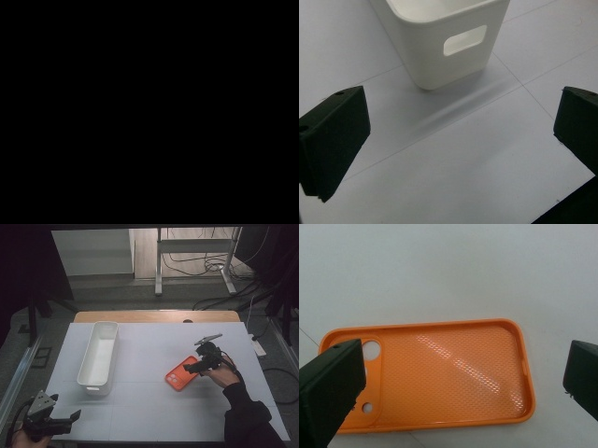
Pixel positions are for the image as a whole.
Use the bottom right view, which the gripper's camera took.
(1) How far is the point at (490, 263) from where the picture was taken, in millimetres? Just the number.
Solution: 188
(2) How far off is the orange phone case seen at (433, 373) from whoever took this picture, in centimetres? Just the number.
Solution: 15.5
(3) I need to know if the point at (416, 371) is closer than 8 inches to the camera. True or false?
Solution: True.
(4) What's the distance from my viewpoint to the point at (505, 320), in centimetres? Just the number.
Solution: 16.1
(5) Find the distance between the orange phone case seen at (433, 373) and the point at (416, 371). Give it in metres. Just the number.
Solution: 0.014
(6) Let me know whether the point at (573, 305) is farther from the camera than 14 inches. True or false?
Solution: False.
